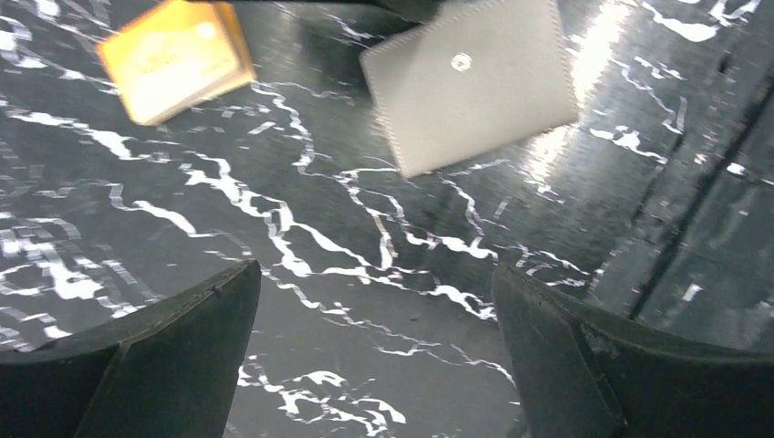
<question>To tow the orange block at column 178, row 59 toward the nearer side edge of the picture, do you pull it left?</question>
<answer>yes</answer>
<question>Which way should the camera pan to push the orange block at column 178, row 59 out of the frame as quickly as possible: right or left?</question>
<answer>right</answer>
